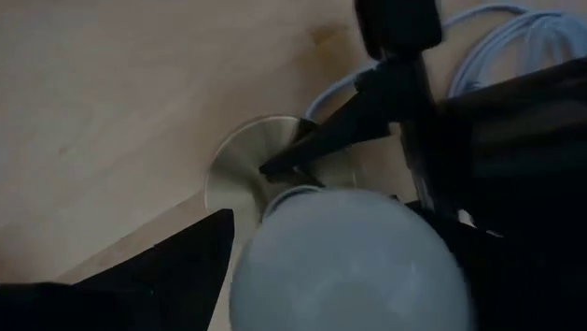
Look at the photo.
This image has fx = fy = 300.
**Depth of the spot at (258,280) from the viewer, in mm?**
Depth: 74 mm.

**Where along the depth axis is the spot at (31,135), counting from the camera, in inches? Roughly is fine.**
Looks like 7 in.

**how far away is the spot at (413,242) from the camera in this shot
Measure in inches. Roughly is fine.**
Approximately 3 in.

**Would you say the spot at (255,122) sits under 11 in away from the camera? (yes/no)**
Yes

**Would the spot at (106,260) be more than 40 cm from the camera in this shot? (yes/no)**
No

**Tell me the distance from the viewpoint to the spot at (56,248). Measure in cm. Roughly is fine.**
About 20 cm from the camera.

